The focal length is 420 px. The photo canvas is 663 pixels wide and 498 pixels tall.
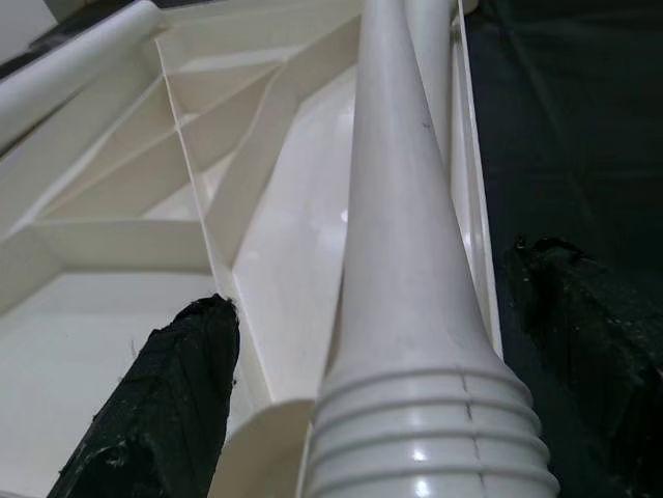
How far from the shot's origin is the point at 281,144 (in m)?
0.230

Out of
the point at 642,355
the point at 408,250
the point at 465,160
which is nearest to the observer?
the point at 642,355

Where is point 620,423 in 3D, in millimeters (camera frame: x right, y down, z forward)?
(44, 27, 63)

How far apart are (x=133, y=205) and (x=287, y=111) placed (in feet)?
0.337

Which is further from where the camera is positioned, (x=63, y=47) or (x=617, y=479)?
(x=63, y=47)

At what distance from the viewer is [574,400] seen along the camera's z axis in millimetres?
75

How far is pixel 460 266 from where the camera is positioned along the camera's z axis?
0.306ft

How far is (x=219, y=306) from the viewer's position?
9.3cm

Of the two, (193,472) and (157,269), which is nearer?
(193,472)

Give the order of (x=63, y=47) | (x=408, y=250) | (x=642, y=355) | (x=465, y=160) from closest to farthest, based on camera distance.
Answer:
1. (x=642, y=355)
2. (x=408, y=250)
3. (x=465, y=160)
4. (x=63, y=47)

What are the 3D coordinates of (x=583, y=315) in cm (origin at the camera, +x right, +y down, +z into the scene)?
(4.3, 1.3, 7.2)

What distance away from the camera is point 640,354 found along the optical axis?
60 millimetres

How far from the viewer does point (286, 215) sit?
0.187m

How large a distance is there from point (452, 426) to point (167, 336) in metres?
0.053

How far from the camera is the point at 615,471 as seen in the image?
0.215 feet

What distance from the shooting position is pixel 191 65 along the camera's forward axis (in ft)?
1.175

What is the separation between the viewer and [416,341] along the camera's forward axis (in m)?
0.074

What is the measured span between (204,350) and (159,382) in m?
0.014

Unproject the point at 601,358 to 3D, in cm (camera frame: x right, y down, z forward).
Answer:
(4.3, 1.8, 6.7)

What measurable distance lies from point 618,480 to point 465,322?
0.033 meters

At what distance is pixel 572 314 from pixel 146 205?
0.201 metres

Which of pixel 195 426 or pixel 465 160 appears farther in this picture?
pixel 465 160

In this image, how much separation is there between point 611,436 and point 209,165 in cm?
21.4
